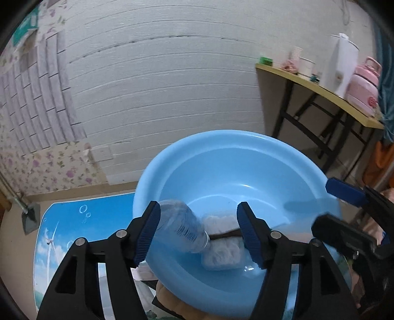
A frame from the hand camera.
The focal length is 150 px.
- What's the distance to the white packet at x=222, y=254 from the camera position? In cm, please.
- around 15.7 cm
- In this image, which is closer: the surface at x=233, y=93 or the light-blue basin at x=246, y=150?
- the light-blue basin at x=246, y=150
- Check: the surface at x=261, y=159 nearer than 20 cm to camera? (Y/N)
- N
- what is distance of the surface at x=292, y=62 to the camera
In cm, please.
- around 46.5 cm
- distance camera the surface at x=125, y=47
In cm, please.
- around 41.6 cm
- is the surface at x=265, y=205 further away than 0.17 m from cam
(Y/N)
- Y
